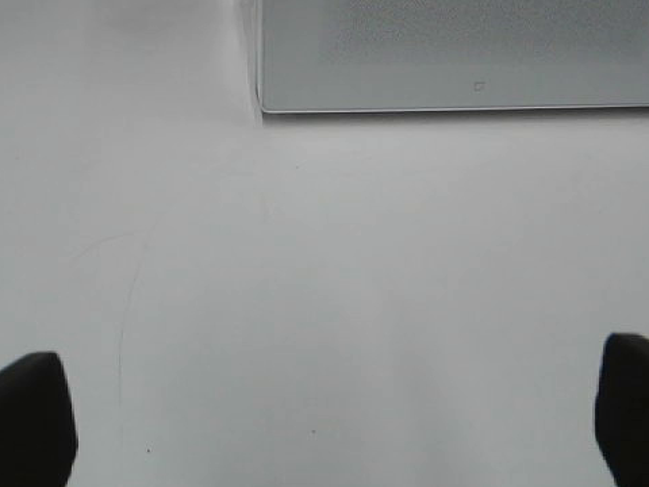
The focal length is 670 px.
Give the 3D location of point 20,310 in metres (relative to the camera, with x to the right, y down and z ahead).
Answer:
(-0.187, 0.041, 0.418)

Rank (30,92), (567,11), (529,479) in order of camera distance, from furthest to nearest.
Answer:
(30,92)
(567,11)
(529,479)

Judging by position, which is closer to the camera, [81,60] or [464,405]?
[464,405]

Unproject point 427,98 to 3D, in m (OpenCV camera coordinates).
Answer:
(0.083, -0.117, 0.536)

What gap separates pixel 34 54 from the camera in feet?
1.94

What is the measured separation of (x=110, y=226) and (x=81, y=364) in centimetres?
10.8

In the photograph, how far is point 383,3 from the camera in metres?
0.47

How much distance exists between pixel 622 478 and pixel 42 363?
0.10 metres

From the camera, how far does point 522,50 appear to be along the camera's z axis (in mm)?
511

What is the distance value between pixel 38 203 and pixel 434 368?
29.6 centimetres

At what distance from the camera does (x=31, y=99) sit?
0.55 metres

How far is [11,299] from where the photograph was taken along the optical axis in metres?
0.42

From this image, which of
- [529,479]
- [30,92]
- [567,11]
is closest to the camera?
[529,479]

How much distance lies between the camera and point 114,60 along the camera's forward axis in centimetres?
59.2

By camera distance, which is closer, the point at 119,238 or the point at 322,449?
the point at 322,449

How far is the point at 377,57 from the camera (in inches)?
19.72

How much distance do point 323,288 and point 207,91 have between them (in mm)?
228

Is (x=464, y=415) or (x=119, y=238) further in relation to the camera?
(x=119, y=238)

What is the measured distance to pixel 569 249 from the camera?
472 millimetres

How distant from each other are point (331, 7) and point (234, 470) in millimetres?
305

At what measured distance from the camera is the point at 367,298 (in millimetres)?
436

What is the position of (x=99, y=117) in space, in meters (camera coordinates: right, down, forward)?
(-0.180, -0.102, 0.541)

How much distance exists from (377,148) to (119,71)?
23.7cm
